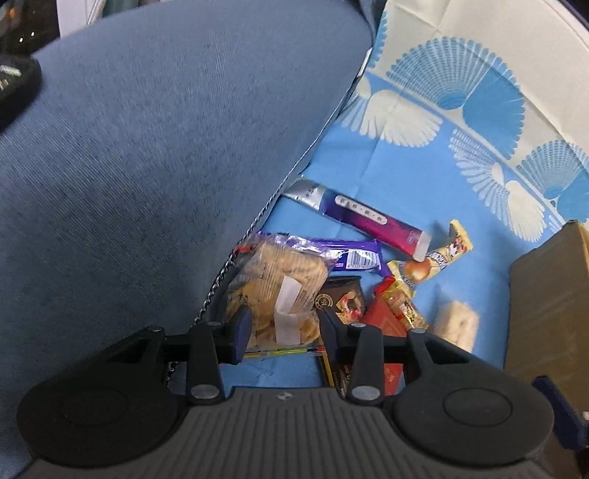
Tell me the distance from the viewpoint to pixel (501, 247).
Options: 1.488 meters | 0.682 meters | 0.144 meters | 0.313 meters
0.313 meters

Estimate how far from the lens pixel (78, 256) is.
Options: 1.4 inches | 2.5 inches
2.5 inches

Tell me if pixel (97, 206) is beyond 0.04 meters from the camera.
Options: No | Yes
Yes

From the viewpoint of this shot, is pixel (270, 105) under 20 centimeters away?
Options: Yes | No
Yes

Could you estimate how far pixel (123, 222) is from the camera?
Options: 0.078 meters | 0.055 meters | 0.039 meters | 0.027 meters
0.078 meters

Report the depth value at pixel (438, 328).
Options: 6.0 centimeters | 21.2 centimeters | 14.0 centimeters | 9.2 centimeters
21.2 centimeters

